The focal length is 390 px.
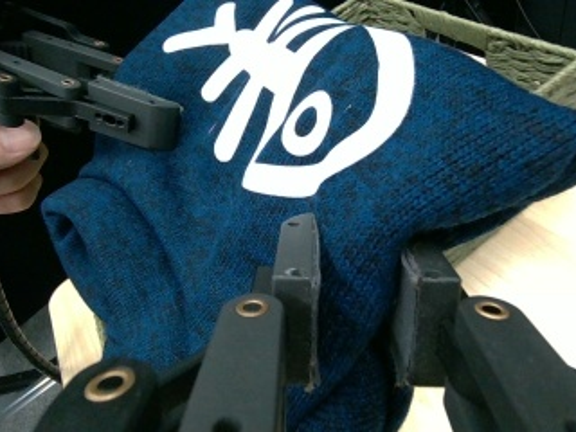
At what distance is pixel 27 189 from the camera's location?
0.233 meters

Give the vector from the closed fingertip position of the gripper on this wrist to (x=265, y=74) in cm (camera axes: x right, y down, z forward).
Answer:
(-2.4, -6.5, 4.9)

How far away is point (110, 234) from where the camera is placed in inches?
7.09

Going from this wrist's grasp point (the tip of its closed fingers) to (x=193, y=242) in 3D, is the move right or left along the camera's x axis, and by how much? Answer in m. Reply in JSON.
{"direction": "left", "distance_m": 0.054}

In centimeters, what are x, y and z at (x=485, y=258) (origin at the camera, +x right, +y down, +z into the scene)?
(16.6, 3.6, 32.1)

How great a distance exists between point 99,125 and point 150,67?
0.125 feet

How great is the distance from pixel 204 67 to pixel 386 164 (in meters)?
0.130

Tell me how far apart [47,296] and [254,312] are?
1.333 meters

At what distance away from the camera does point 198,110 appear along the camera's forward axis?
0.184 metres

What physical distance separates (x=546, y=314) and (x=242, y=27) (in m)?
0.283

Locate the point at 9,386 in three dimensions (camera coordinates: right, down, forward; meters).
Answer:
(-0.792, 0.486, 1.154)

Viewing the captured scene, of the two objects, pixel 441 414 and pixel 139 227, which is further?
pixel 441 414

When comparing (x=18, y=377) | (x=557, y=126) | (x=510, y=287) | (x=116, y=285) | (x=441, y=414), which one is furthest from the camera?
(x=18, y=377)

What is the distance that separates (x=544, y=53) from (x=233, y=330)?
0.338 meters

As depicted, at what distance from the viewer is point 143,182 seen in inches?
7.49

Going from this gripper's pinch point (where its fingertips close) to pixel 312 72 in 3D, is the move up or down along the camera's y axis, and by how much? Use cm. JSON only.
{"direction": "up", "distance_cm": 5.4}

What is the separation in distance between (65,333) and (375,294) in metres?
0.459

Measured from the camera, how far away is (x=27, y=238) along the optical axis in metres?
1.046

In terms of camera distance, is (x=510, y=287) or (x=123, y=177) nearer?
(x=123, y=177)

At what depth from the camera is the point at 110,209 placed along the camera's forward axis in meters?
0.186

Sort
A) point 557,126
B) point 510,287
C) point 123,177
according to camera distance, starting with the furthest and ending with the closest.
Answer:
point 510,287
point 123,177
point 557,126

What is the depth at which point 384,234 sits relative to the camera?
3.14 inches

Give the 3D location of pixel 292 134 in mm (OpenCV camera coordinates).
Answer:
(2, -26, 124)

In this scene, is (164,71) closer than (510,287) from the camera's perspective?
Yes

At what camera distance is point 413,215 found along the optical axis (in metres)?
0.077

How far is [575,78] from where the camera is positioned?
0.265 meters

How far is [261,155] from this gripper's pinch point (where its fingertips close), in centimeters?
4.3
